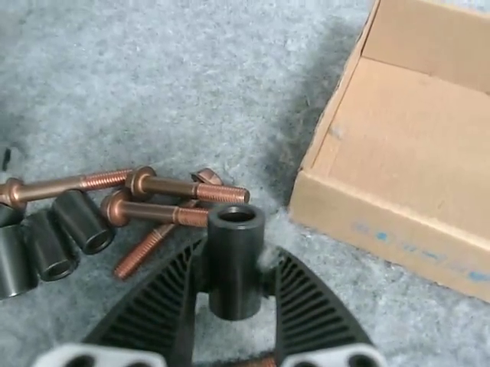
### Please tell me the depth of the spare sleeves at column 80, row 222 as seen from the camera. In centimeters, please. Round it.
18 centimeters from the camera.

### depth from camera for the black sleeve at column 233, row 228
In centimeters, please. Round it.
About 11 centimeters from the camera.

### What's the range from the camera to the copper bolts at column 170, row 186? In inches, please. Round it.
The copper bolts at column 170, row 186 sits about 7 inches away.

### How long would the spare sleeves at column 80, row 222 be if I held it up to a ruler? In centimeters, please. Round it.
Roughly 4 centimeters.

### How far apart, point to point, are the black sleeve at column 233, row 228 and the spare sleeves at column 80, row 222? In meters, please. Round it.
Estimated: 0.11 meters.

